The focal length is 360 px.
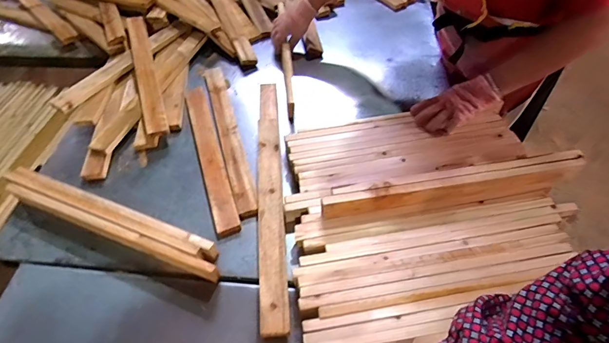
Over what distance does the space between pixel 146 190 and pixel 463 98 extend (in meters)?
0.725

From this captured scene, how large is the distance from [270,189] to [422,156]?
327 millimetres

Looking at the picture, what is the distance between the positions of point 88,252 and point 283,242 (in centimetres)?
38.6

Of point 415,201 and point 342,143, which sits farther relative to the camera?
point 342,143

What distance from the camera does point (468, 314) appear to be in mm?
374

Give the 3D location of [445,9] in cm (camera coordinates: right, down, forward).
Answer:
(32.2, -37.1, 82.5)

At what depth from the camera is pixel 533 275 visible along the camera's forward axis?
0.598m

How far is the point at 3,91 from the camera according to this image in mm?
1046

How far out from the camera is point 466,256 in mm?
624

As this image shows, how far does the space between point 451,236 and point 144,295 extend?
566 mm

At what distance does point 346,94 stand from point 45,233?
2.508 ft

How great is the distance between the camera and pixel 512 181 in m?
0.690

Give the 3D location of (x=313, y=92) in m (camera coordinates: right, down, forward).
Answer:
(0.026, -0.227, 1.032)

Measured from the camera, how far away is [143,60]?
964mm

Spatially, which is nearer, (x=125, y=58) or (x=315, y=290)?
(x=315, y=290)

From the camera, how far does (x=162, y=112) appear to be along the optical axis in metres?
0.871

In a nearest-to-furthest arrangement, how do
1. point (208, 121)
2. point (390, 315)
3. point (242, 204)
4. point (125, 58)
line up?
point (390, 315)
point (242, 204)
point (208, 121)
point (125, 58)

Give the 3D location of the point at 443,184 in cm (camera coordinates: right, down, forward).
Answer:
(25.5, 2.4, 66.2)

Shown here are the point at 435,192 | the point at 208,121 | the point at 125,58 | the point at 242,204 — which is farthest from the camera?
the point at 125,58

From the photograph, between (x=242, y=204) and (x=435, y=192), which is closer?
(x=435, y=192)

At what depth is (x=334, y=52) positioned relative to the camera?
1.088 metres

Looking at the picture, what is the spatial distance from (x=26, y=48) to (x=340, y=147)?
3.248 feet

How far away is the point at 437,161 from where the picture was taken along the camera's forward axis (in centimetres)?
75.1
